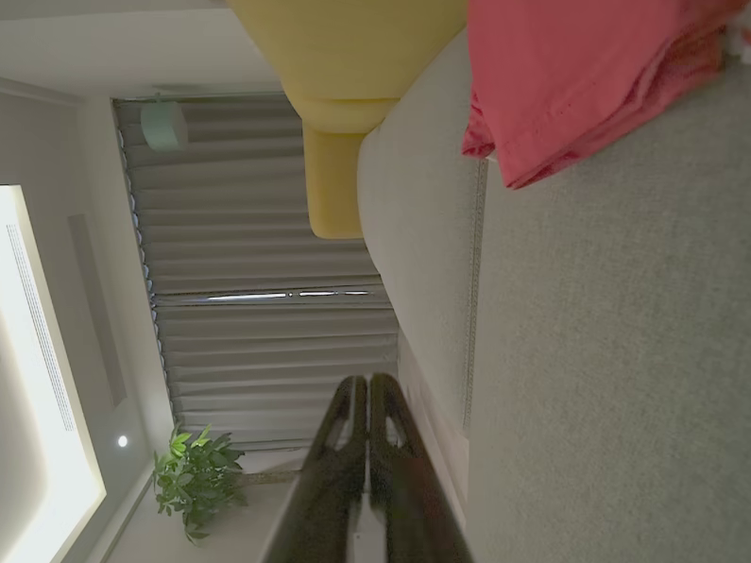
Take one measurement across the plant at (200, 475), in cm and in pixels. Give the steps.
True size ≈ 66.7 cm
Edges: (159, 509), (233, 448)
Size in pixels = √((233 − 159)² + (509 − 448)²) = 96 px
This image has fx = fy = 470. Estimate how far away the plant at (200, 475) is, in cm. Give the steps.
Distance from the camera = focal length × true size / size in pixels = 470 × 66.7 / 96 = 326.6 cm
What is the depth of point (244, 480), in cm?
361.5
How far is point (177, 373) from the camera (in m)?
4.010
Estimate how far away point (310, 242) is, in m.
3.621
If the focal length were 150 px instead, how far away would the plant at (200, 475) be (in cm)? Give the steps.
Distance from the camera = focal length × true size / size in pixels = 150 × 66.7 / 96 = 104.2 cm
